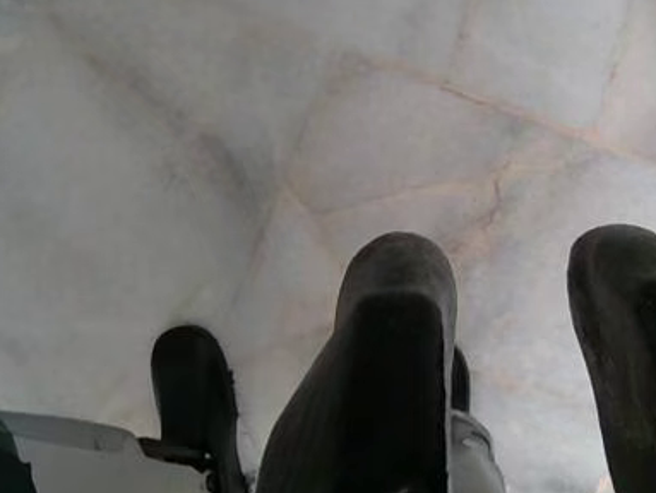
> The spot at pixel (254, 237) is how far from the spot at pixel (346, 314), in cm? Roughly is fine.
Approx. 58 cm
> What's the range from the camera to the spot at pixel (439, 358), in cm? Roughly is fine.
Approx. 8 cm
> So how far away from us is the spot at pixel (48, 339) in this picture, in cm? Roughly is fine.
Approx. 69 cm
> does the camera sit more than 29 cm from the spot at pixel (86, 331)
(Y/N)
Y
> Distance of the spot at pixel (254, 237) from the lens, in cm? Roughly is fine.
Approx. 66 cm
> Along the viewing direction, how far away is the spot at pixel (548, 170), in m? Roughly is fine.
Approx. 0.62 m
